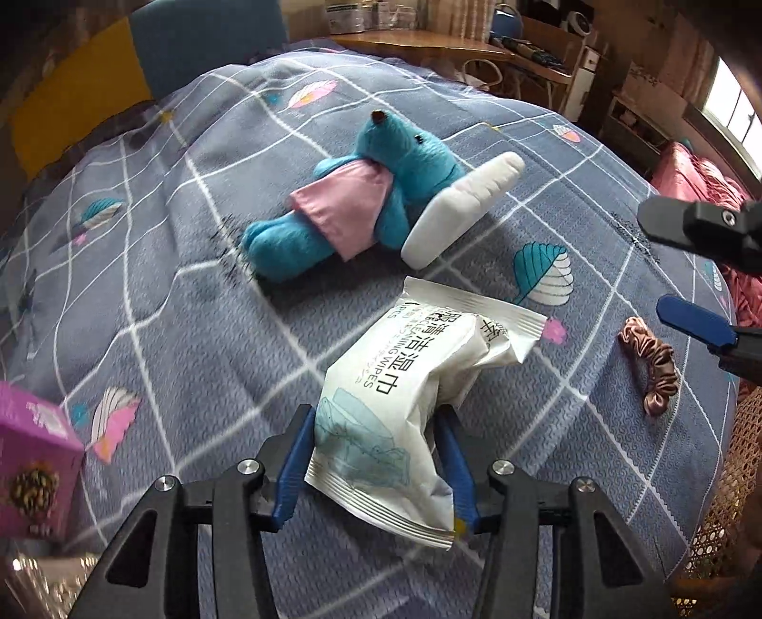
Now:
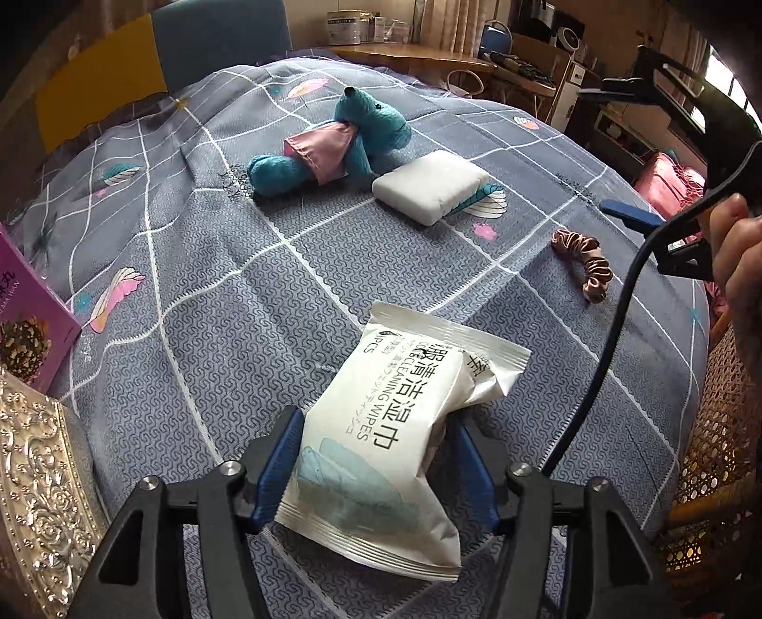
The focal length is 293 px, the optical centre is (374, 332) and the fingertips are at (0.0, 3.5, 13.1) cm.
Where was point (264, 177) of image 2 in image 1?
[269, 260]
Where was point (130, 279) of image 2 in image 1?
[124, 407]
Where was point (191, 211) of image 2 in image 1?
[178, 310]
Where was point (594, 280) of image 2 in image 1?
[659, 398]
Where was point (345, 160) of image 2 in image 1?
[378, 225]
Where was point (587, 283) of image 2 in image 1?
[651, 396]
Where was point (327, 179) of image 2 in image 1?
[354, 254]
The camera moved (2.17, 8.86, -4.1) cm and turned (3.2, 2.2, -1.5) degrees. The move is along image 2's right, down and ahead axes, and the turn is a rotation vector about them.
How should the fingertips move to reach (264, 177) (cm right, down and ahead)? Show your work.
Same point in image 1: (269, 260)
Lens distortion: too large to triangulate
Depth by eye ≈ 19.8 cm
Right of the camera ≈ -8.7 cm
Down from the camera ≈ -12.3 cm
From the fingertips = (right, down, depth) − fingertips = (-8.7, -12.3, 19.8) − (0.0, 3.5, 13.1) = (-8.7, -15.8, 6.7) cm
Between the fingers? no
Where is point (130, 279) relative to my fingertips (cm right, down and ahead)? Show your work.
Same point in image 1: (124, 407)
Lens distortion: too large to triangulate
Depth by eye ≈ 16.7 cm
Right of the camera ≈ -19.1 cm
Down from the camera ≈ -4.2 cm
From the fingertips = (right, down, depth) − fingertips = (-19.1, -4.2, 16.7) − (0.0, 3.5, 13.1) = (-19.1, -7.7, 3.6) cm
Between the fingers? no
